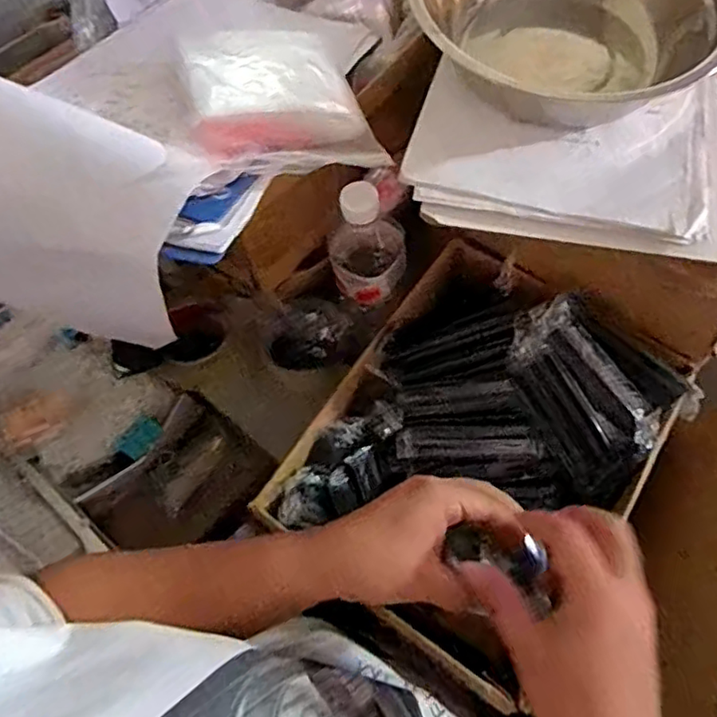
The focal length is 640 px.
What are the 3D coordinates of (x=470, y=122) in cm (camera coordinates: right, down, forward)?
(8.9, -18.7, 48.2)

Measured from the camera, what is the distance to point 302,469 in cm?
54.2

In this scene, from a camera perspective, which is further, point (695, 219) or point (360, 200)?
point (360, 200)

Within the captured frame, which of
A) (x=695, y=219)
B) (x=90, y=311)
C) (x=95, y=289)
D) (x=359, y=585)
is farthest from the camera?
(x=90, y=311)

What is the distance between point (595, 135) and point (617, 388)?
0.683ft

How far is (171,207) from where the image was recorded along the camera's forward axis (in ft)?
1.38

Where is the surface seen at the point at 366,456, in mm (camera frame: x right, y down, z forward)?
(9, 83, 566)

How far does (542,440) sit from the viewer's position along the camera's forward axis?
1.821 feet

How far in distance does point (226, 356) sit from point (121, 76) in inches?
10.81

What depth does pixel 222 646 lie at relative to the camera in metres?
0.35

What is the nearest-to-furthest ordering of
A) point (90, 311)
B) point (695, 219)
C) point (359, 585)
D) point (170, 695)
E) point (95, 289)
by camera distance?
point (170, 695) → point (359, 585) → point (695, 219) → point (95, 289) → point (90, 311)

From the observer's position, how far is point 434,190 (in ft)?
1.51

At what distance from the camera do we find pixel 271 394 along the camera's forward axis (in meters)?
0.66

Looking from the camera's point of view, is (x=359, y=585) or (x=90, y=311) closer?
(x=359, y=585)

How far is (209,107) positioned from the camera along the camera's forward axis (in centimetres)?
45.3

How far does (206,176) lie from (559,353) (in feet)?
1.04

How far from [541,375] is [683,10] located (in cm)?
30.6

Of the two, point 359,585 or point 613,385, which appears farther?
point 613,385

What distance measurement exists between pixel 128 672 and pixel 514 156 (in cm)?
40.2

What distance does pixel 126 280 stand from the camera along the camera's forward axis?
460 millimetres

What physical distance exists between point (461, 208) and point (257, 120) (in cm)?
16.3

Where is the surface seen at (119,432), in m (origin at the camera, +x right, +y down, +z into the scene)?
(-0.239, 0.071, 0.674)

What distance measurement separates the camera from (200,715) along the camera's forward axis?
0.30 metres
